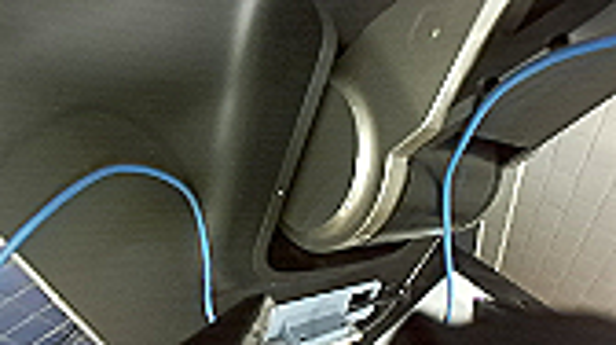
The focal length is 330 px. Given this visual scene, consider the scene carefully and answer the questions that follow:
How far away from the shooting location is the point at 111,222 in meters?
0.188

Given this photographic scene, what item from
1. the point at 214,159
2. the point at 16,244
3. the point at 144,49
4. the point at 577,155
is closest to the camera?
the point at 16,244

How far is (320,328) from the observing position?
331 millimetres

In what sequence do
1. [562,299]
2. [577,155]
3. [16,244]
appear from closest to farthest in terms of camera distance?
[16,244] < [577,155] < [562,299]

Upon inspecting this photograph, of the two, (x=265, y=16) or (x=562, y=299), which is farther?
(x=562, y=299)

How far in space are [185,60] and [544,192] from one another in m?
1.321

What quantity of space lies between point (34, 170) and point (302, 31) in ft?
0.516

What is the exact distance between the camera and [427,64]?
6.51 inches

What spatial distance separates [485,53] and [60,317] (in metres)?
0.685

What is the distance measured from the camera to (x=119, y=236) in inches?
7.62

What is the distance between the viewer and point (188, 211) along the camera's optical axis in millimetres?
216

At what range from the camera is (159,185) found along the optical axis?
198 mm

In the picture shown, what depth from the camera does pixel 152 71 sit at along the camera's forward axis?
176 millimetres

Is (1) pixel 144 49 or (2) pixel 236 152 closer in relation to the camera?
(1) pixel 144 49

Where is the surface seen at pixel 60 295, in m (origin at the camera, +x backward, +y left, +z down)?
(-0.180, 0.134, 0.063)

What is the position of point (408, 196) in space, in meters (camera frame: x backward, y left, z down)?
(-0.194, -0.062, 0.009)

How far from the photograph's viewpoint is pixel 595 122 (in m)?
0.912

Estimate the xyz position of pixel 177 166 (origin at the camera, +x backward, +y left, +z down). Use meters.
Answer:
(-0.202, 0.077, -0.009)

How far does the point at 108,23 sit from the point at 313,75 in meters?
0.106

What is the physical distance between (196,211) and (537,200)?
1.328 meters

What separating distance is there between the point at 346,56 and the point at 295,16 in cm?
3.8

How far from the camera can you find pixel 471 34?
0.153 m

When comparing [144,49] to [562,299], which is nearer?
[144,49]
